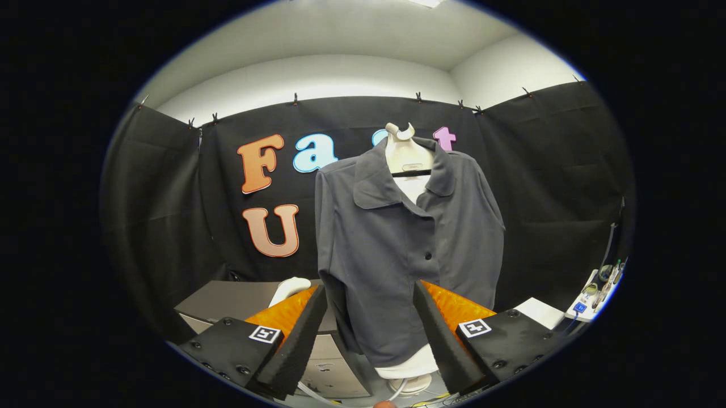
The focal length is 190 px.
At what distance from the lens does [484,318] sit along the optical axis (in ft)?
0.214

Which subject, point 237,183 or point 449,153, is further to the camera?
point 237,183

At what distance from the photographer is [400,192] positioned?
0.369 meters

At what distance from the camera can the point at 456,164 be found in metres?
0.401

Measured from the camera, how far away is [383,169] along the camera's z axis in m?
0.370

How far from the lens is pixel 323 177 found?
1.256ft

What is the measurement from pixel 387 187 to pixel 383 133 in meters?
0.792

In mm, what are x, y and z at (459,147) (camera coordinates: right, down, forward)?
(596, -481, 1049)

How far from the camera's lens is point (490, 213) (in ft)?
1.276

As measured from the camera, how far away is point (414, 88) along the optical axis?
3.864ft

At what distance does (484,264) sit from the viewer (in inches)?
15.25

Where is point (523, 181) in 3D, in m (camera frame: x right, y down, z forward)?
(1.012, -0.228, 0.878)

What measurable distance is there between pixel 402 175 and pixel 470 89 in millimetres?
1678

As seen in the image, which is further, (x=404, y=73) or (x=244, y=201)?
(x=404, y=73)

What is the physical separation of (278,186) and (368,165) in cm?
76.8

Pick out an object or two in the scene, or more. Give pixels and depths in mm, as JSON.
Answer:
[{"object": "smooth white rounded steamer handle", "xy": [289, 288], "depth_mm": 504}, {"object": "white mannequin torso", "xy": [405, 156], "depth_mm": 401}]

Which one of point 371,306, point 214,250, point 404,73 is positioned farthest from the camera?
point 404,73

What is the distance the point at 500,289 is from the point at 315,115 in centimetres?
187.1
